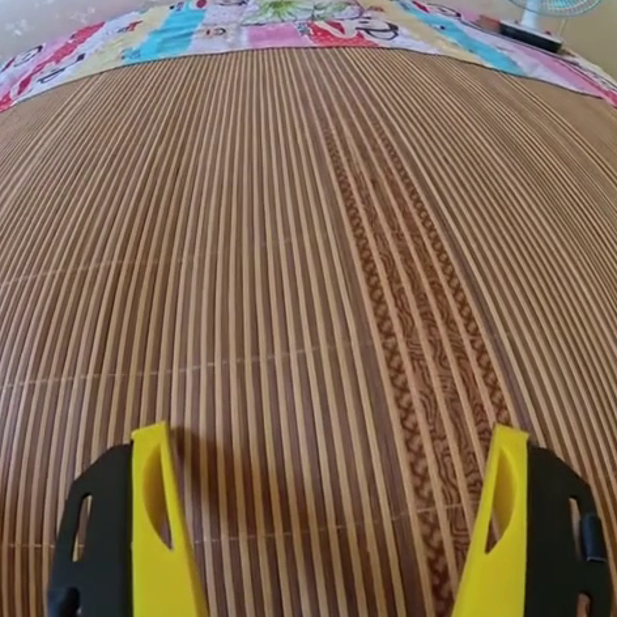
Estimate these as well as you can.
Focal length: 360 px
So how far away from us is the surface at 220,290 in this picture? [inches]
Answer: 7.6 inches
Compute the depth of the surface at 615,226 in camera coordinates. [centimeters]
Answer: 27.4 centimeters
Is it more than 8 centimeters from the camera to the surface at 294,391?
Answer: yes
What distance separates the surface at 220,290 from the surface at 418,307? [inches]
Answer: 4.1 inches
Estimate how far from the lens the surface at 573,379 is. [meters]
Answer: 0.164 meters
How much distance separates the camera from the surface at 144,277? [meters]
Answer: 0.201 meters
